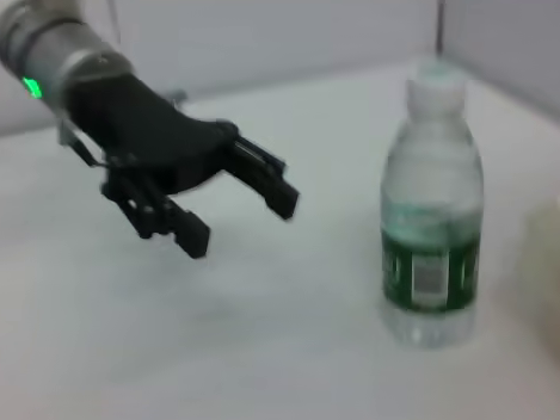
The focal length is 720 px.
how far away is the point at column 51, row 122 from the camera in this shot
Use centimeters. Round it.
84 cm

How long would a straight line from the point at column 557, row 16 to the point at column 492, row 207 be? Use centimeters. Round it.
23 cm

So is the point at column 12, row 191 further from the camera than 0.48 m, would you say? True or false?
True

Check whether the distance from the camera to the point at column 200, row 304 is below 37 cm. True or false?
False

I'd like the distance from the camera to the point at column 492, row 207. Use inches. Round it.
24 in

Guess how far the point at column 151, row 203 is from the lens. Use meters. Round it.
0.40 m

